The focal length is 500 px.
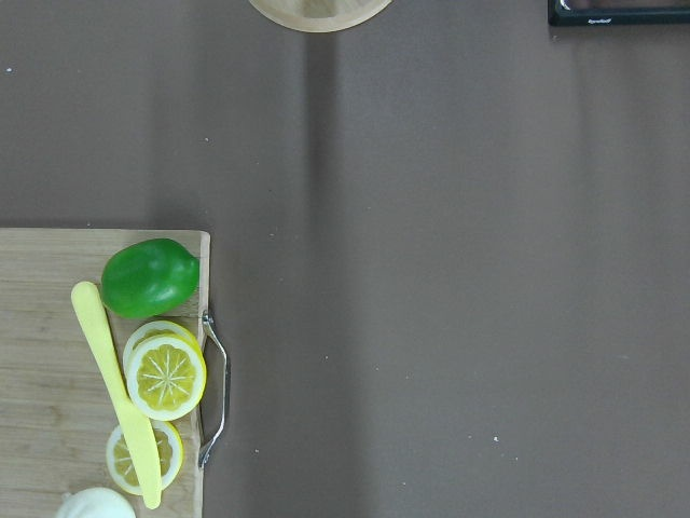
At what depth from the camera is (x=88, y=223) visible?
399 millimetres

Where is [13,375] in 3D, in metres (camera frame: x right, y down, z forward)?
(-0.257, 0.091, 0.384)

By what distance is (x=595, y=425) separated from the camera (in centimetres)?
35.6

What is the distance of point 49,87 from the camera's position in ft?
1.337

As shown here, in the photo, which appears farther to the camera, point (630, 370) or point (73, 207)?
point (73, 207)

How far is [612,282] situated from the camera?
358 millimetres

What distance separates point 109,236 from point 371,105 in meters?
0.224

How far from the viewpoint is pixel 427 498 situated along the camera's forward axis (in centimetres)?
36.5

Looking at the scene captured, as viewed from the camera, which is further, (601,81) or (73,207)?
(73,207)

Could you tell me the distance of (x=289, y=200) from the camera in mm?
384

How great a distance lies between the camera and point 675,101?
0.359 meters

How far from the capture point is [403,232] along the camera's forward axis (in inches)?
14.74

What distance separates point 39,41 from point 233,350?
0.989ft

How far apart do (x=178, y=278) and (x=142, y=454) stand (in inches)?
5.35

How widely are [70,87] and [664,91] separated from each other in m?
0.458

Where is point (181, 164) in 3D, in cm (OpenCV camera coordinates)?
(-13.0, -7.3, 39.4)

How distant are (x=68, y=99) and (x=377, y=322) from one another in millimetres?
308

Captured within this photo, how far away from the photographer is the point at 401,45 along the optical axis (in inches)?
14.98

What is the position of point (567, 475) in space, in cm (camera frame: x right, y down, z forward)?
(15.8, 15.6, 35.6)

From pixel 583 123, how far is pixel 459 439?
0.248 meters
